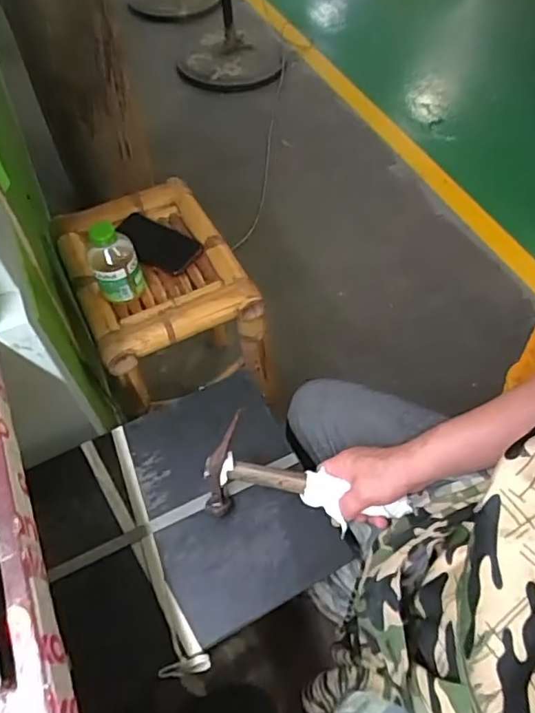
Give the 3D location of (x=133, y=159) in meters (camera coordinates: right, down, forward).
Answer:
(-0.372, -0.555, 1.579)

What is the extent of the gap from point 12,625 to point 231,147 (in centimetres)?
159.0

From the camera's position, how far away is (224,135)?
175.9 centimetres

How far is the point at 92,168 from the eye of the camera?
162.8 centimetres

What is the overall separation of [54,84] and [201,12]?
123.9cm

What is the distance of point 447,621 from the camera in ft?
1.563

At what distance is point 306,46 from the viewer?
7.112 ft

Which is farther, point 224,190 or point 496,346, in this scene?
point 224,190

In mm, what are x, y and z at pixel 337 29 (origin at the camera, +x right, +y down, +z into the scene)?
(307, -1430, 2395)

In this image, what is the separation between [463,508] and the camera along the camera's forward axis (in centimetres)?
55.4

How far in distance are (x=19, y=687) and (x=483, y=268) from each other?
4.896 feet

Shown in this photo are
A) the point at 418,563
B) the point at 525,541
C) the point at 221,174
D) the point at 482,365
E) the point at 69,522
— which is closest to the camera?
the point at 525,541

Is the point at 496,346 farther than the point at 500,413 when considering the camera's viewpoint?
Yes

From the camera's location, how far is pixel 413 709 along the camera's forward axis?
0.470 meters

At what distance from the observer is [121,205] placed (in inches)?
40.15

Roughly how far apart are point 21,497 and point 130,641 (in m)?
0.316

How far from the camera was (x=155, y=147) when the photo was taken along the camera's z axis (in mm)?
1616

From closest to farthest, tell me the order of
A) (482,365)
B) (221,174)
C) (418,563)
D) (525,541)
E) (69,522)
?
(525,541), (418,563), (69,522), (482,365), (221,174)

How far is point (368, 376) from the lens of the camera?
145.7 centimetres

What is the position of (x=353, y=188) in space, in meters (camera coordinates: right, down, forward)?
(0.293, -0.567, 1.856)

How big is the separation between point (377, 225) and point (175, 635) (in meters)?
1.447

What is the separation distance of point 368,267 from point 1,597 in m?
1.390

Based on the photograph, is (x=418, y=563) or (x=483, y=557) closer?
(x=483, y=557)
